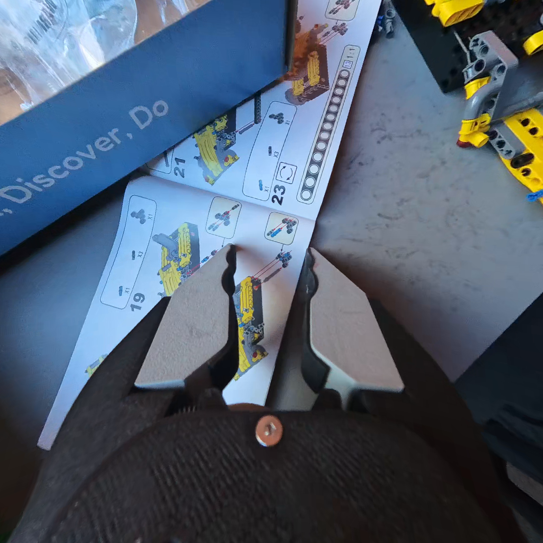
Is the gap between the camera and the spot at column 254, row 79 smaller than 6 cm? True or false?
false
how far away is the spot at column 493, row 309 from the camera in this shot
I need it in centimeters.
15.0 cm
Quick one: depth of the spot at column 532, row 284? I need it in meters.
0.151 m
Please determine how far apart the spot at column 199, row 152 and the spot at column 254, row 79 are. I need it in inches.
2.2 in
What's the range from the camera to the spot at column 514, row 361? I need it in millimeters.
229 mm
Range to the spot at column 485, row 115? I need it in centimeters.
14.3 cm
